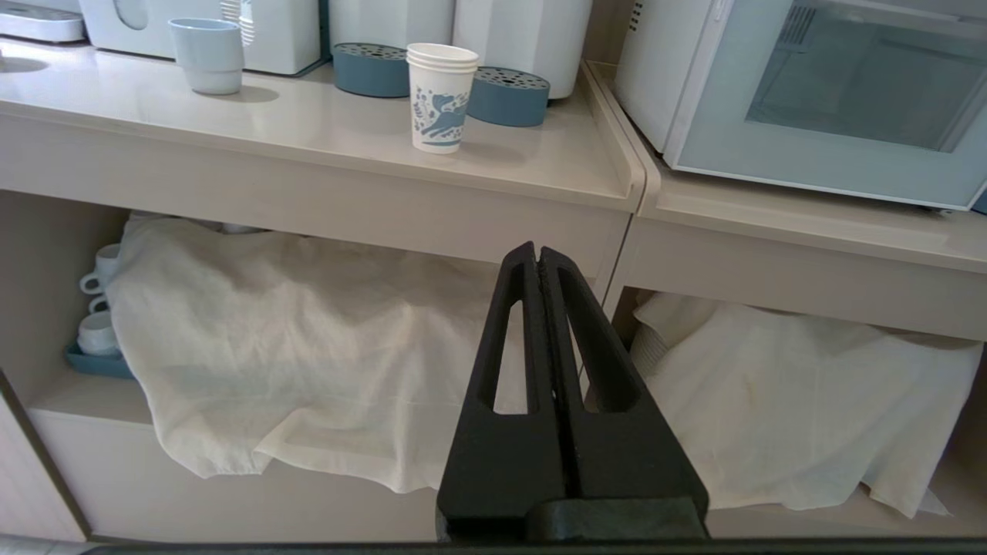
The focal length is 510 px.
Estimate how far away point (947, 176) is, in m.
0.59
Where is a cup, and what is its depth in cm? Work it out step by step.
Position in the image: (441, 98)
Edges: (421, 151), (445, 44)
Apparent span = √((445 − 421)² + (151 − 44)²) = 110 px
Physical span ≈ 11.4 cm
Distance from the camera = focal length × physical span ÷ apparent span = 510 × 11.4 ÷ 110 = 52.9 cm
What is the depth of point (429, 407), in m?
0.79
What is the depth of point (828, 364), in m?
0.76
